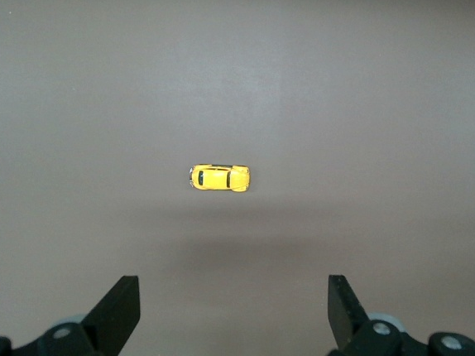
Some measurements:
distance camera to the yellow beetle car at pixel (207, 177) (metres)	0.58
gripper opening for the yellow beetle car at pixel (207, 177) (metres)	0.04
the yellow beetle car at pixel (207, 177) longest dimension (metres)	0.11
